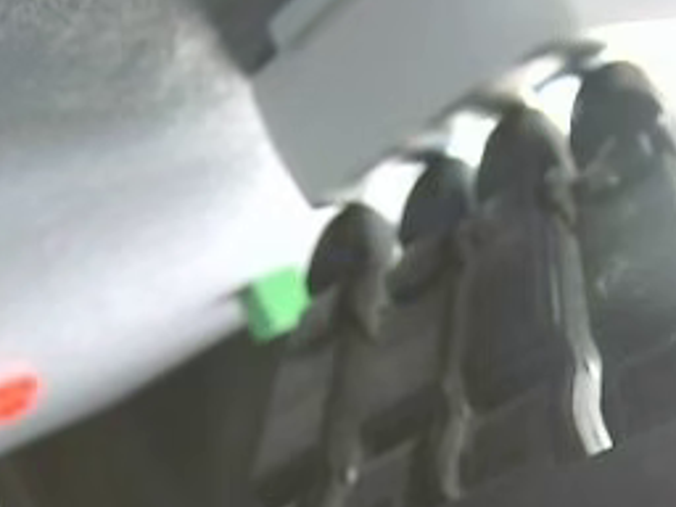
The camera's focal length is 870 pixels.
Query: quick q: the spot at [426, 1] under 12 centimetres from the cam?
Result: no
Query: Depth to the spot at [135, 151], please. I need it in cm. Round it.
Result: Maybe 21 centimetres.
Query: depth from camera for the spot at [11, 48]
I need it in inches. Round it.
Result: Close to 5 inches.
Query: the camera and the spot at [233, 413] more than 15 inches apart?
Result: yes
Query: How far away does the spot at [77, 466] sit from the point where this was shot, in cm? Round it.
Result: Roughly 81 centimetres from the viewpoint.
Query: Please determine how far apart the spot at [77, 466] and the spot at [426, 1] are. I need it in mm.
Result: They're about 741 millimetres apart.
